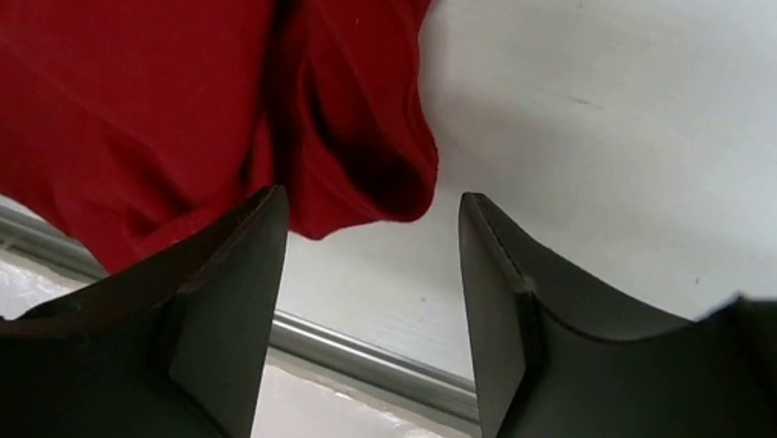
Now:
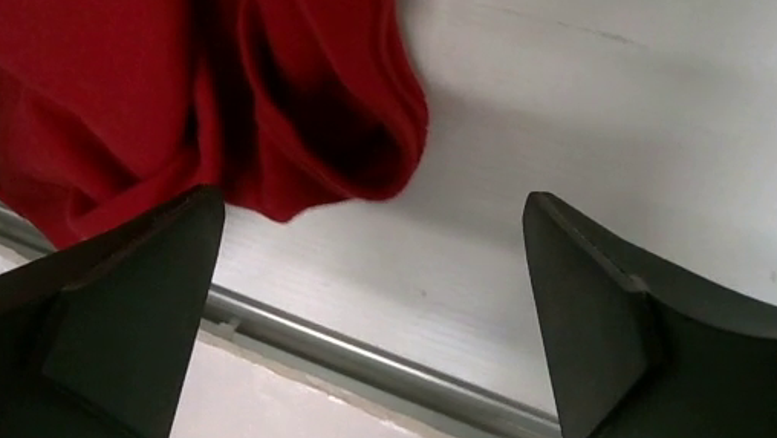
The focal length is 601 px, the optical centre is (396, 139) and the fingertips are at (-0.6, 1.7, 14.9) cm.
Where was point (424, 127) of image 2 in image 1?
[436, 165]
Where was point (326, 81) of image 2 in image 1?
[362, 132]
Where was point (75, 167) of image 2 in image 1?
[140, 195]
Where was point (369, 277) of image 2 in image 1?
[375, 289]
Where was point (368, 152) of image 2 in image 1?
[394, 183]
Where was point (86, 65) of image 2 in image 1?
[166, 112]
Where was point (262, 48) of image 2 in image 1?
[313, 101]
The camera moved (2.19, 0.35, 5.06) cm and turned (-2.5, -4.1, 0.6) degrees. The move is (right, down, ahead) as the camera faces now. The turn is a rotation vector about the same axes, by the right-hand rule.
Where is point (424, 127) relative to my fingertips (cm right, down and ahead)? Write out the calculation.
Match in image 1: (436, 165)
Lens distortion: small
Without the rotation = (436, 165) rotated by (2.5, 4.1, -0.6) degrees = (480, 138)
Shift in x = 480 - 424 = 56 px
Pixels from centre = 480 - 396 = 84 px
Depth = (focal length * move right - pixels from centre * move ahead) / shift = (601 * 2.19 - 84 * 5.06) / 56 = (1316.19 - 425.04) / 56 = 891.15 / 56 = 15.9 cm
Right of the camera = (x - centre x) * depth / focal length = (424 - 396) * 15.9 / 601 = 0.7 cm
Down from the camera = (y - centre y) * depth / focal length = (127 - 139) * 15.9 / 601 = -0.3 cm
From the fingertips = (right, down, depth) - fingertips = (0.7, -0.3, 15.9) - (-0.6, 1.7, 14.9) = (1.3, -2.0, 1.0) cm
Would closing now pinch that exact spot? no
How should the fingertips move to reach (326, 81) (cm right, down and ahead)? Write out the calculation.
Match in image 1: (362, 132)
Lens distortion: small
Without the rotation = (362, 132) rotated by (2.5, 4.1, -0.6) degrees = (405, 106)
Shift in x = 405 - 326 = 79 px
Pixels from centre = 405 - 396 = 9 px
Depth = (focal length * move right - pixels from centre * move ahead) / shift = (601 * 2.19 - 9 * 5.06) / 79 = (1316.19 - 45.54) / 79 = 1270.65 / 79 = 16.1 cm
Right of the camera = (x - centre x) * depth / focal length = (326 - 396) * 16.1 / 601 = -1.9 cm
Down from the camera = (y - centre y) * depth / focal length = (81 - 139) * 16.1 / 601 = -1.6 cm
From the fingertips = (right, down, depth) - fingertips = (-1.9, -1.6, 16.1) - (-0.6, 1.7, 14.9) = (-1.3, -3.3, 1.2) cm
Would closing now pinch that exact spot? no
